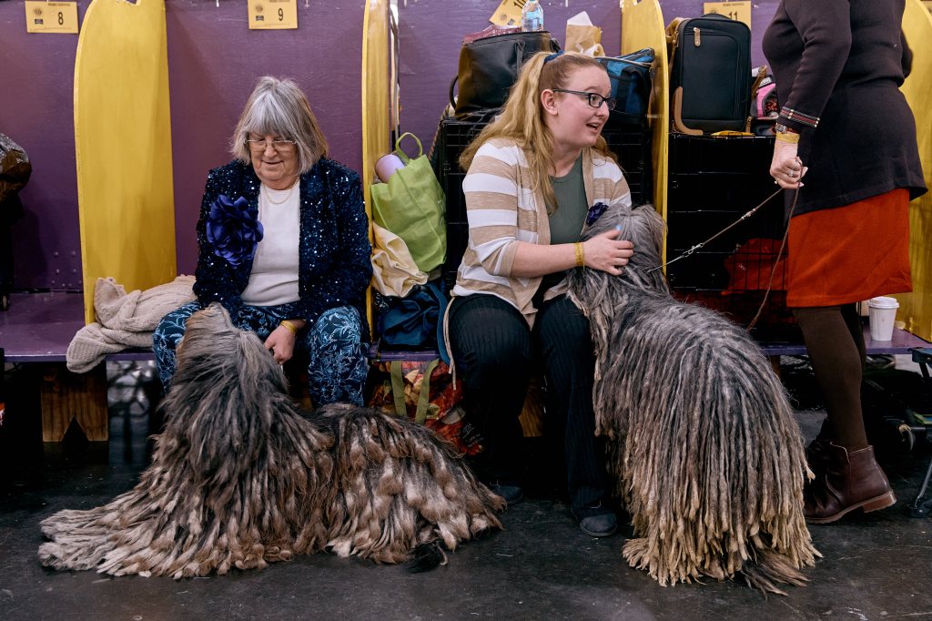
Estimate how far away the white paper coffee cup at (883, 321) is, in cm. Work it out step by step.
Opposite edges: (883, 296), (883, 341)
Actual span ≈ 15.8 cm
Span in the image = 341 − 296 = 45 px
Focal length ≈ 900 px
Depth = focal length × actual span / span in the image = 900 × 15.8 / 45 = 316.0 cm
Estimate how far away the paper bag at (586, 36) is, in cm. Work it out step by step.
Opposite edges: (584, 11), (584, 54)
Actual span ≈ 16.0 cm
Span in the image = 54 − 11 = 43 px
Depth = focal length × actual span / span in the image = 900 × 16.0 / 43 = 334.9 cm
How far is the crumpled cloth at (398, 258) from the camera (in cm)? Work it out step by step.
Opposite edges: (372, 222), (416, 286)
Actual span ≈ 26.7 cm
Span in the image = √((416 − 372)² + (286 − 222)²) = 78 px
Depth = focal length × actual span / span in the image = 900 × 26.7 / 78 = 308.1 cm
